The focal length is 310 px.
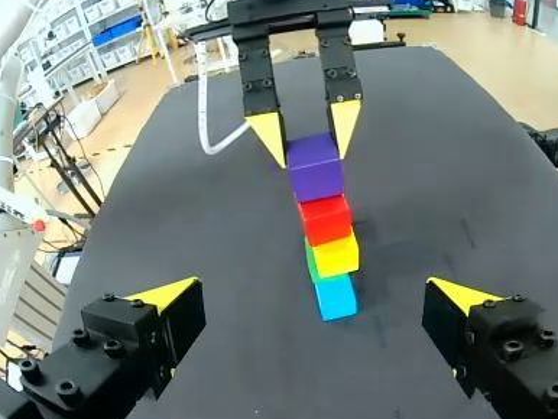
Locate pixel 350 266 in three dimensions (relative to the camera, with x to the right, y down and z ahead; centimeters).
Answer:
(5.0, 4.1, 21.1)

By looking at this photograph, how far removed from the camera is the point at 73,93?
9.664 ft

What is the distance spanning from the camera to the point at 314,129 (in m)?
0.452

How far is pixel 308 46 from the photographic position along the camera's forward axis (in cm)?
281.9

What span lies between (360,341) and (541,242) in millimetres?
222

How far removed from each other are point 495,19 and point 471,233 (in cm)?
469.9

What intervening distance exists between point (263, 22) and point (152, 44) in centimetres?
433.6

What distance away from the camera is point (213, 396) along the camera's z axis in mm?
228

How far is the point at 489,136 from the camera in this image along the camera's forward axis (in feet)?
1.179

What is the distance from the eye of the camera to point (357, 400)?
203 mm

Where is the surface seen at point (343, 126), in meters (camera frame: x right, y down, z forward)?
(0.038, -0.050, 0.177)

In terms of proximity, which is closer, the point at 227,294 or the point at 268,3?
the point at 268,3

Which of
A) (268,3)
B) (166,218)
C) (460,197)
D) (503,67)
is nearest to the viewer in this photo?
(268,3)

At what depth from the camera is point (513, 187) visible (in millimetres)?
293

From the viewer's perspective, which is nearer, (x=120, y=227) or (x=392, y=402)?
(x=392, y=402)

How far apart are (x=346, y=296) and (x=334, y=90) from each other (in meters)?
0.162

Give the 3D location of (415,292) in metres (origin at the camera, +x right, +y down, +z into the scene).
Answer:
(0.121, 0.079, 0.252)

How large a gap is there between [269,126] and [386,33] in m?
3.456

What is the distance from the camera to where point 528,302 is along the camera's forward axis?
0.060m

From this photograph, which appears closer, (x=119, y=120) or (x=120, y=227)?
(x=120, y=227)

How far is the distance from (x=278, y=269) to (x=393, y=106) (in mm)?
332

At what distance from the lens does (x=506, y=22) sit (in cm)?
280.1

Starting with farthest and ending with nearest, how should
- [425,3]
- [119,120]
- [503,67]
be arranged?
[425,3]
[119,120]
[503,67]
